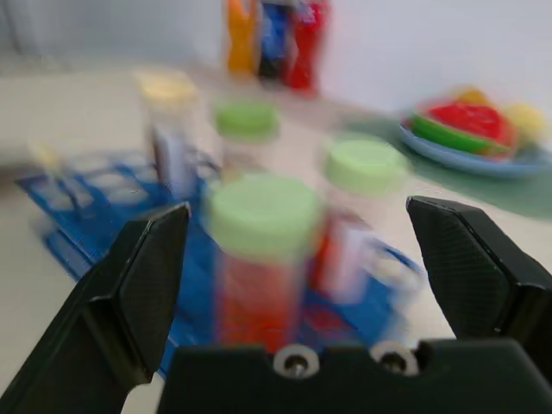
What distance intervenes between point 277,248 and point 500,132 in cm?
43.8

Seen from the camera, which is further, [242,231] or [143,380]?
[242,231]

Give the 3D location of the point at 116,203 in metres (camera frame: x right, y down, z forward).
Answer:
(-0.106, -0.002, 0.230)

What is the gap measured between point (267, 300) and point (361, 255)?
6.9 cm

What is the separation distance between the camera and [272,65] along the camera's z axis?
72.9 centimetres

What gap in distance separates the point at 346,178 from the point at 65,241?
0.566 feet

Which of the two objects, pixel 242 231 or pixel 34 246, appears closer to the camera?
pixel 242 231

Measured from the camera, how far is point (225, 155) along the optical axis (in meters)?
0.193

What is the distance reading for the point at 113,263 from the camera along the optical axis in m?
0.067

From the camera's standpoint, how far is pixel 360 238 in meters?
0.164

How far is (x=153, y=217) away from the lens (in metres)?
0.083

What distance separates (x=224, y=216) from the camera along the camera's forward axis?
4.12 inches

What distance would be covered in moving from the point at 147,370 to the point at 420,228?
0.260 ft

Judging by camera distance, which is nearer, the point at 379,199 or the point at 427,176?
the point at 379,199

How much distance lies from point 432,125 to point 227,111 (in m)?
0.336

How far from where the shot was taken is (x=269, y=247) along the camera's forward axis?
0.346 ft

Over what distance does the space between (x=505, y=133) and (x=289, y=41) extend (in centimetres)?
42.6

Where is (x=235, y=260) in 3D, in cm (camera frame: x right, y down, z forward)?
(-1.2, 1.7, 11.2)

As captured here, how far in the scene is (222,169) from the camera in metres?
0.200

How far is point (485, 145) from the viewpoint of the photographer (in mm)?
411

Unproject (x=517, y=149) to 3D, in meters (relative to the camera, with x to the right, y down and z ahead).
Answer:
(0.321, -0.075, 0.449)

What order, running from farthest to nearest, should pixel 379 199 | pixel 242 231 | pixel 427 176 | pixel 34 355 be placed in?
1. pixel 427 176
2. pixel 379 199
3. pixel 242 231
4. pixel 34 355

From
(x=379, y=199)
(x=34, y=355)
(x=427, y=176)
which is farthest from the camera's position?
(x=427, y=176)
